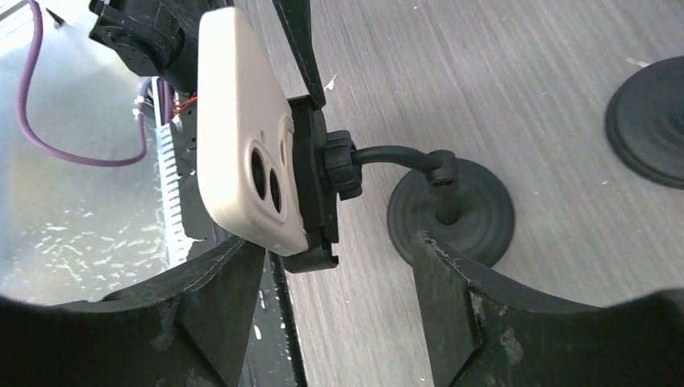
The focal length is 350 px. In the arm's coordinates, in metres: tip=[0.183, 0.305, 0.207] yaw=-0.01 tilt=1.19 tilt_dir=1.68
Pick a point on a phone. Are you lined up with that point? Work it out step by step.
Phone: at (245, 125)
Spot straight below the gripper: (399, 268)
Error right in the picture ~ -0.009 m
Error up in the picture ~ 0.022 m
Picture right, in the arm's axes = (cos(yaw), sin(yaw)) = (cos(-0.01), sin(-0.01)) = (1.000, -0.010)
Picture up, in the arm's axes = (-sin(yaw), cos(yaw)) = (0.010, 1.000)
Move = error right * picture right + error up * picture up = -0.009 * (1.000, -0.010) + 0.022 * (0.010, 1.000) = (-0.009, 0.022) m
Goal = tip + move = (0.183, 0.305) + (-0.009, 0.022) = (0.174, 0.327) m
Distance to move = sqrt((-0.009)**2 + 0.022**2) = 0.024 m
Lined up (within 0.02 m)? 0.024 >= 0.02, so no
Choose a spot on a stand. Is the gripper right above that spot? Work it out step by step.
Stand: at (644, 113)
Spot straight below the gripper: (399, 268)
Error right in the picture ~ 0.208 m
Error up in the picture ~ 0.118 m
Picture right, in the arm's axes = (cos(yaw), sin(yaw)) = (cos(-0.01), sin(-0.01)) = (1.000, -0.010)
Picture up, in the arm's axes = (-sin(yaw), cos(yaw)) = (0.010, 1.000)
Move = error right * picture right + error up * picture up = 0.208 * (1.000, -0.010) + 0.118 * (0.010, 1.000) = (0.209, 0.116) m
Goal = tip + move = (0.183, 0.305) + (0.209, 0.116) = (0.392, 0.421) m
Distance to move = sqrt(0.209**2 + 0.116**2) = 0.239 m
Lined up (within 0.02 m)? 0.239 >= 0.02, so no
